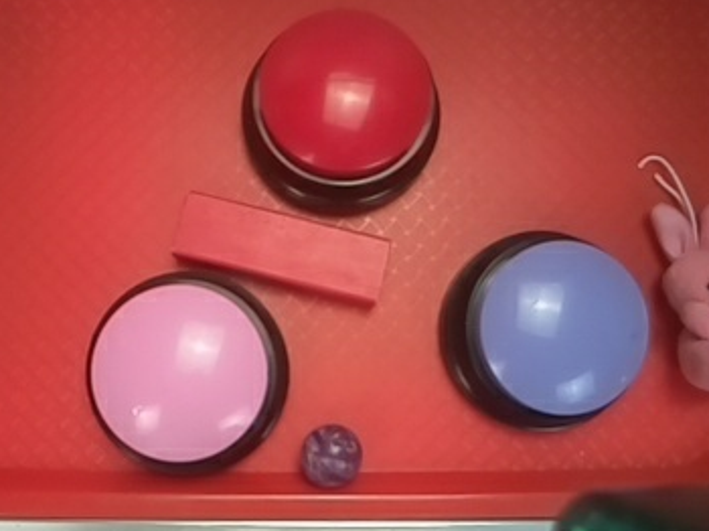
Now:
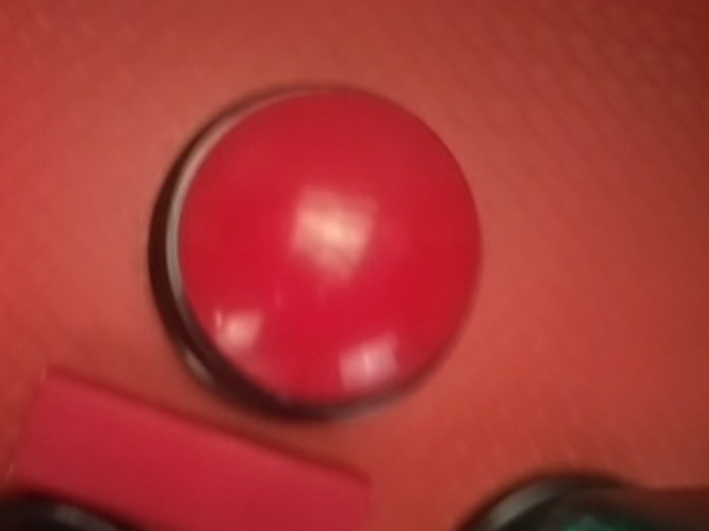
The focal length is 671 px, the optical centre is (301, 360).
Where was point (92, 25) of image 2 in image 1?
[197, 9]
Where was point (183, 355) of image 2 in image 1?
[267, 183]
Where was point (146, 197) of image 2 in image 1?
[237, 99]
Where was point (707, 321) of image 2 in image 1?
[609, 135]
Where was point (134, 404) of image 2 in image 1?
[241, 208]
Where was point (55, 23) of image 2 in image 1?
[177, 11]
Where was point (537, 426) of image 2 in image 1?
[500, 212]
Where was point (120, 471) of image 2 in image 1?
[235, 247]
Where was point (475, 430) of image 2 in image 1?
[457, 217]
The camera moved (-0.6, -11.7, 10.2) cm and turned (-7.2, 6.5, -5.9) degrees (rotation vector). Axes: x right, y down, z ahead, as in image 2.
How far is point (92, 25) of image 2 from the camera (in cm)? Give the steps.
Match in image 1: (197, 9)
Lens distortion: too large to triangulate
Estimated depth ≈ 17.8 cm
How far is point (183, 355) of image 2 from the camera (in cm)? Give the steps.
Match in image 1: (267, 183)
Lens distortion: small
Without the rotation = (267, 183) rotated by (7.2, -6.5, 5.9) degrees = (211, 80)
Disparity in y = 80 - 355 = -275 px
Pixels from centre = 80 - 360 = -280 px
Depth = (focal length × move down - pixels from centre × move ahead) / disparity = (671 × (-11.7) - (-280) × 10.2) / (-275) = (-7850.7 - (-2856)) / (-275) = -4994.7 / (-275) = 18.2 cm
